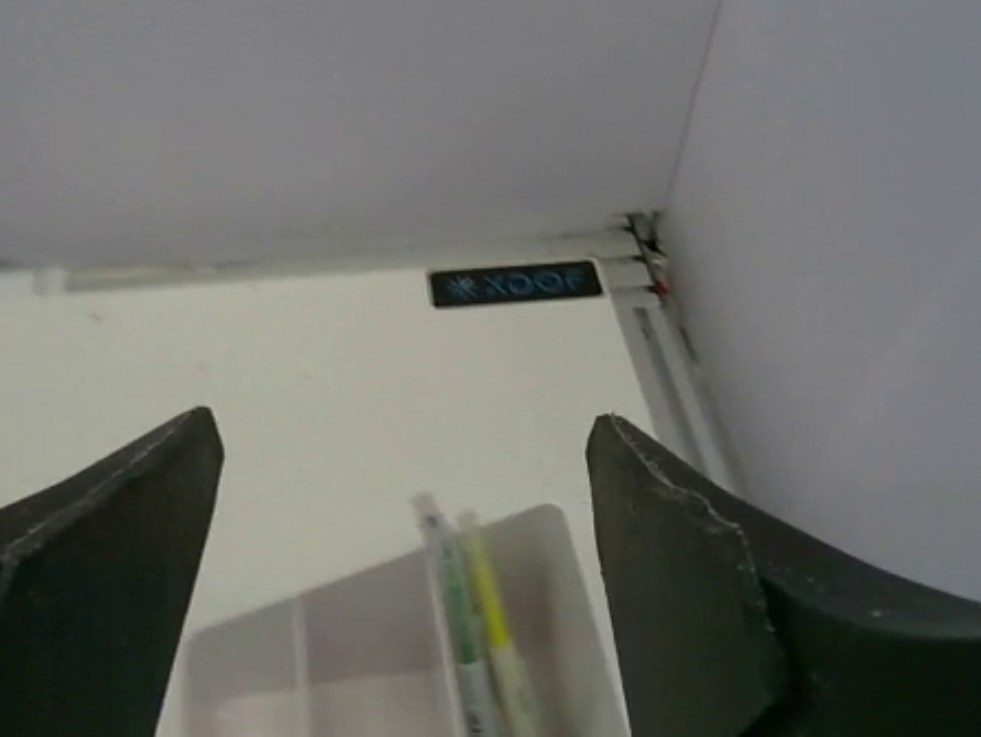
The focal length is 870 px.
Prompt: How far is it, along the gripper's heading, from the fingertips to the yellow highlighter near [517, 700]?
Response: approximately 0.016 m

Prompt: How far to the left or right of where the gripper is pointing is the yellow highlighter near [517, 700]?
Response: right: 0.036 m

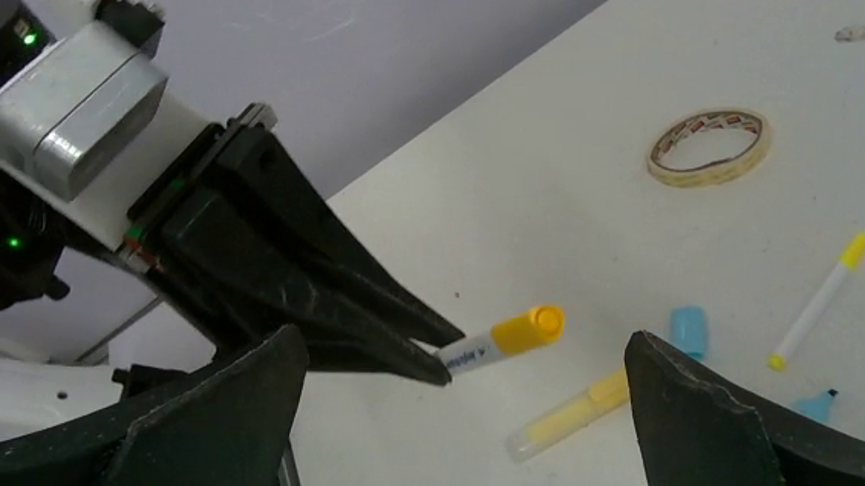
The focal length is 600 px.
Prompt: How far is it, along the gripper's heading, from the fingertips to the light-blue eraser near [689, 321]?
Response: approximately 0.176 m

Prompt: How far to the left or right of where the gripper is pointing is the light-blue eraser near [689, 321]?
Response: right: 0.154 m

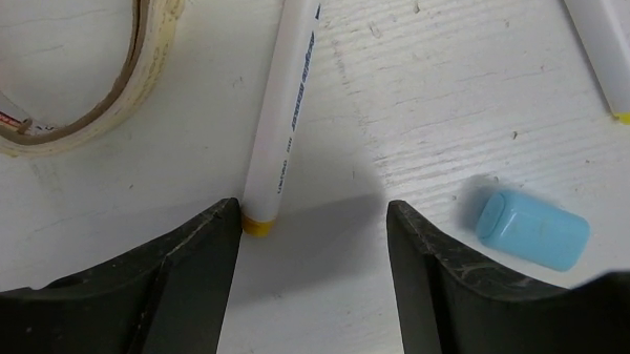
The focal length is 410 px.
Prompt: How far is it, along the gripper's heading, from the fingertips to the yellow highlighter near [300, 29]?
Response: approximately 0.040 m

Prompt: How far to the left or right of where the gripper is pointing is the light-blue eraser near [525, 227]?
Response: right: 0.079 m

